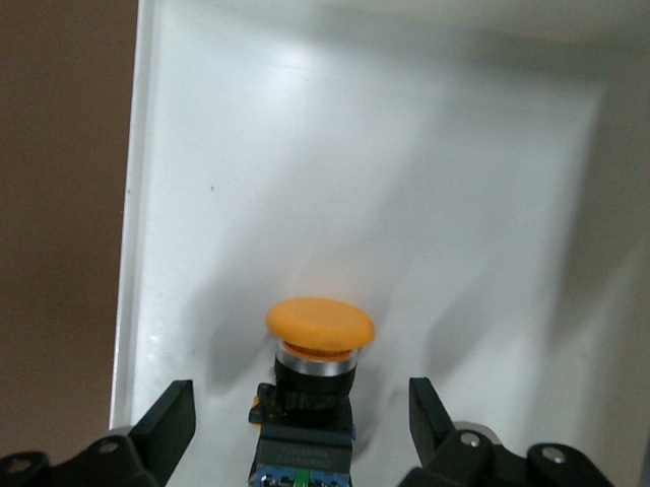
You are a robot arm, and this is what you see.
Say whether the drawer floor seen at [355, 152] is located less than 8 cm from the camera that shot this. No.
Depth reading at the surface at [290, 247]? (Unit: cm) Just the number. 15.8
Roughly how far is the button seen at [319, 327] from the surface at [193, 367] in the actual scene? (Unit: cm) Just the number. 6.6
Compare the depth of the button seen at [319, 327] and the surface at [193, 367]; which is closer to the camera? button seen at [319, 327]
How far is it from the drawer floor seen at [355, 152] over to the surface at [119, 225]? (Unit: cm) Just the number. 29.1
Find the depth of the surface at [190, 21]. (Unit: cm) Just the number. 14.5
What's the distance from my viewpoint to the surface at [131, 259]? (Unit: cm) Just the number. 15.3
